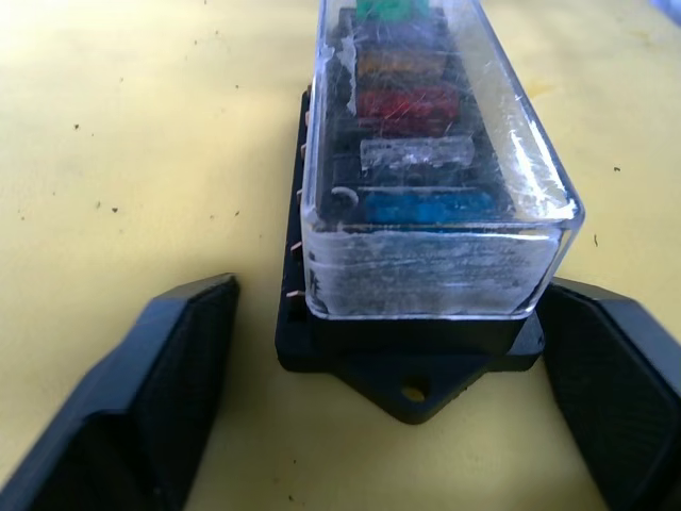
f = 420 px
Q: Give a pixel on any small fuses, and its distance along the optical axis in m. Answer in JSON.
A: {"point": [409, 105], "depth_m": 0.08}
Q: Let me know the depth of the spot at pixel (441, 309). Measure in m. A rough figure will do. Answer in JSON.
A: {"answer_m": 0.07}
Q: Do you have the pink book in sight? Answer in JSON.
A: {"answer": false}
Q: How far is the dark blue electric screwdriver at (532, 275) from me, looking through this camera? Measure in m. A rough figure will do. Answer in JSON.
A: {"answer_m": null}
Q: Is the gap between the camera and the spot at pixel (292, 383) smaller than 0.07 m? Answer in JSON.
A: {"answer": false}
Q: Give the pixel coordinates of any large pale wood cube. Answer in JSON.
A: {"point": null}
